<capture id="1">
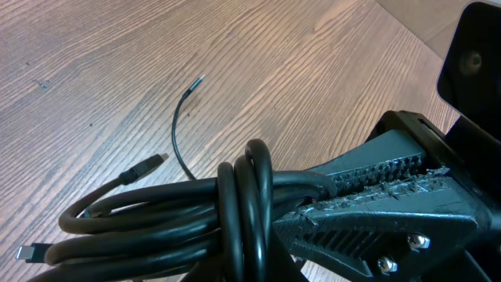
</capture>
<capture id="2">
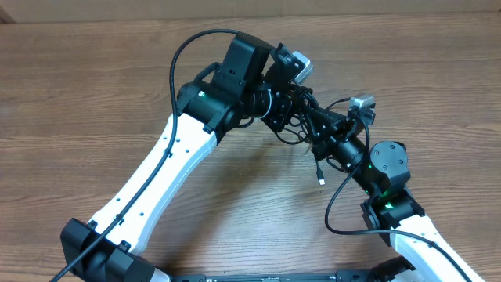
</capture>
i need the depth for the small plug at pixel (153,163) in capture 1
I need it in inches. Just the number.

13.4

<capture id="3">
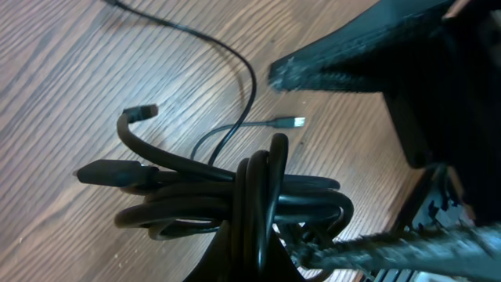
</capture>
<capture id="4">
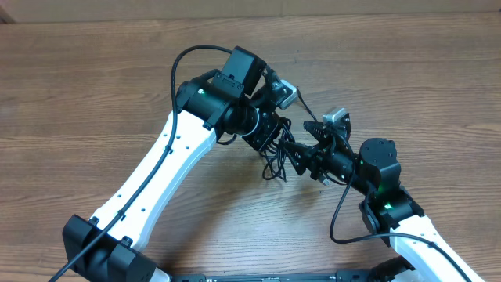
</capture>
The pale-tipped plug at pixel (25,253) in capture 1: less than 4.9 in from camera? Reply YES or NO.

NO

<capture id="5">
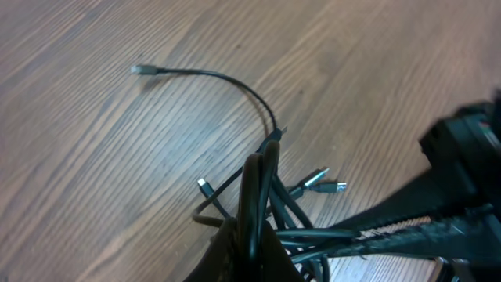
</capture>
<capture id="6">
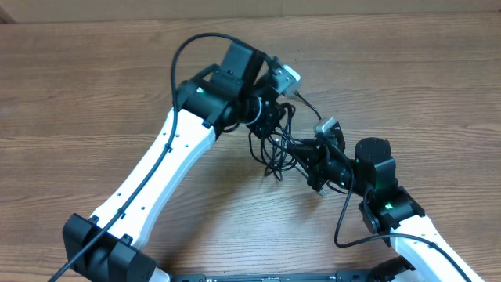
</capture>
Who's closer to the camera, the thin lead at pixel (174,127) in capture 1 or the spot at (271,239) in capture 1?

spot at (271,239) in capture 1

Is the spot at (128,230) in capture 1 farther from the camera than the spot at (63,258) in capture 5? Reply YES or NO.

NO

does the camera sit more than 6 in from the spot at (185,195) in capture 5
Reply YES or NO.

YES

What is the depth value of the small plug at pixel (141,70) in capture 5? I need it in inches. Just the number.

12.5

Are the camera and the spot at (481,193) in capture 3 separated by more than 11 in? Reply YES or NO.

NO

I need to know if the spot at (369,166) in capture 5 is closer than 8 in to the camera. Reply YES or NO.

NO

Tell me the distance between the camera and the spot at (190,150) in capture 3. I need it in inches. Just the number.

11.7

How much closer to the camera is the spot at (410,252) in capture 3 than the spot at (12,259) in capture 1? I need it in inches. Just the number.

7.5

